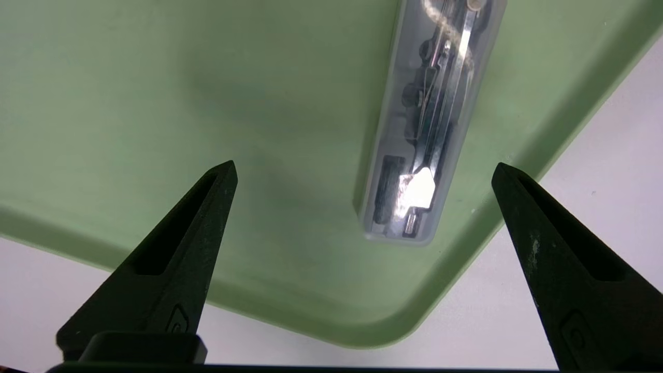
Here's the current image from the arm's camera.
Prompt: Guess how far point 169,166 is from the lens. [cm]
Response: 16.0 centimeters

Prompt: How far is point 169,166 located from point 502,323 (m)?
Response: 0.211 meters

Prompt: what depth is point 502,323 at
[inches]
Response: 8.1 inches

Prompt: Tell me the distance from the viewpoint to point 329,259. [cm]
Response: 18.5 centimeters

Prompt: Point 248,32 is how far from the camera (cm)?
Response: 13.3 centimeters

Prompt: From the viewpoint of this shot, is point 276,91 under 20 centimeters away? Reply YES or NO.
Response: YES

